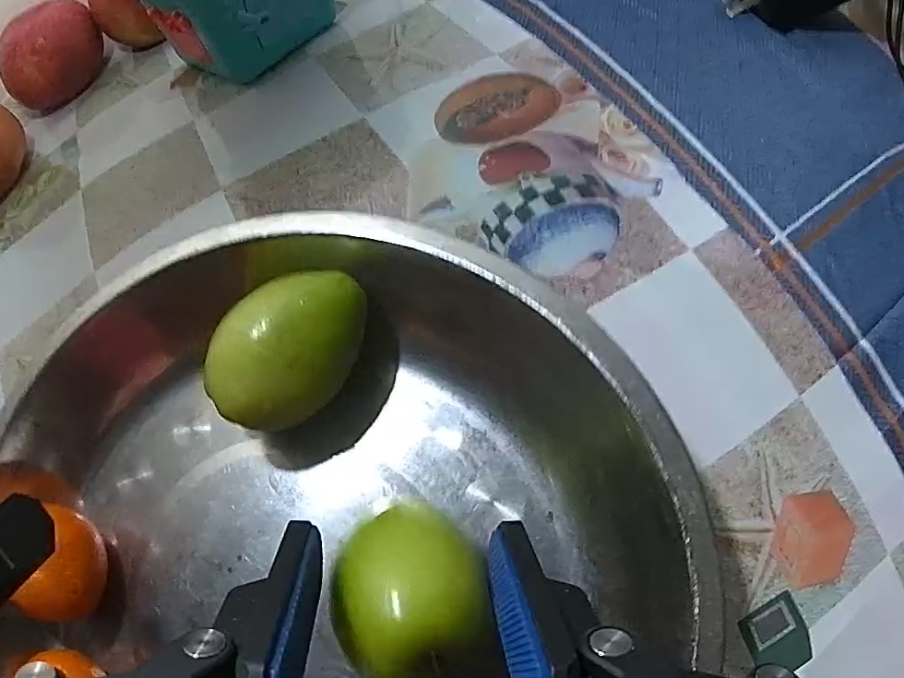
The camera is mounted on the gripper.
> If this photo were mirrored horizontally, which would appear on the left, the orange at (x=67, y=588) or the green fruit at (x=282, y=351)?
the green fruit
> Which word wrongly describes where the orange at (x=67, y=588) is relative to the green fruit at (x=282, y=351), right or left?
right
